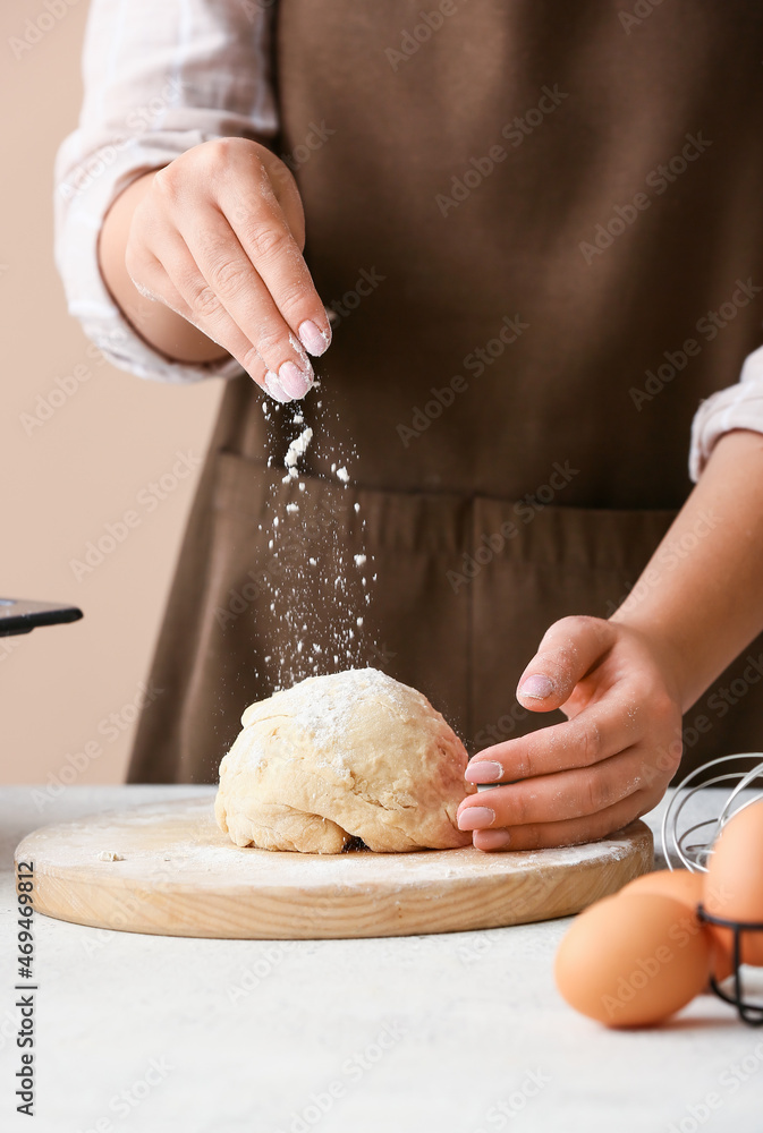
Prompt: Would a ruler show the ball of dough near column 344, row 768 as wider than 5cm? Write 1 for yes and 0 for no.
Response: 1

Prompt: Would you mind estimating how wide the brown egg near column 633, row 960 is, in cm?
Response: ~4.6cm

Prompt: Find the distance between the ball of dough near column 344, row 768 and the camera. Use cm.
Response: ~78.0cm

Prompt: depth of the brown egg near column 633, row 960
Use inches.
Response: ~23.3in

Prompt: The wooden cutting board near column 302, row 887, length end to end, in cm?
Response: ~26.9cm

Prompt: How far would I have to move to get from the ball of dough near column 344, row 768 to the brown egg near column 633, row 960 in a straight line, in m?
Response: ~0.219m

